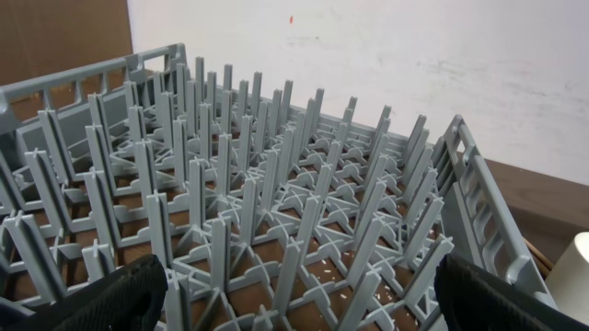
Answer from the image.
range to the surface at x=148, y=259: 3.3 in
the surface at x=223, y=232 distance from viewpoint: 8.1 in
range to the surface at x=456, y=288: 3.3 in
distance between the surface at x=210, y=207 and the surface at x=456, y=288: 10.9 in
